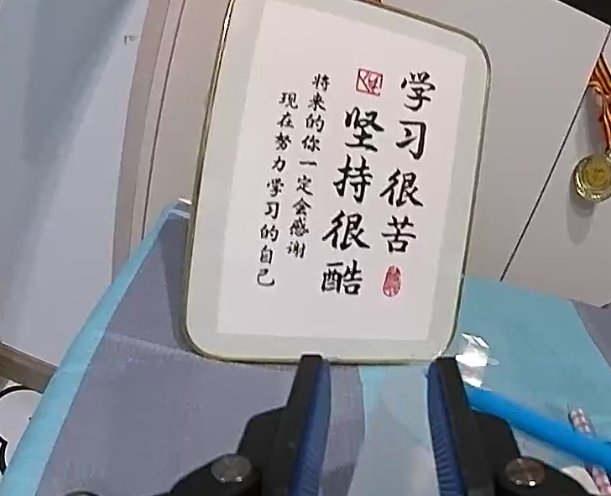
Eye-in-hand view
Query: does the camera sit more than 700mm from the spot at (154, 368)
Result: No.
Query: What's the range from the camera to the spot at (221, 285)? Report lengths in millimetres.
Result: The spot at (221, 285) sits 309mm from the camera.
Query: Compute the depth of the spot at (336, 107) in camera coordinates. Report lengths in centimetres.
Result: The z-distance from the camera to the spot at (336, 107) is 31.7cm.
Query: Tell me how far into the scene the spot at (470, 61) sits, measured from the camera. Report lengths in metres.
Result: In this image, the depth of the spot at (470, 61) is roughly 0.342m.
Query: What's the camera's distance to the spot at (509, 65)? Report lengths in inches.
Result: From the viewpoint of this photo, the spot at (509, 65) is 22.4in away.
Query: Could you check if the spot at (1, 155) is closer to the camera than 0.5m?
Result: No.
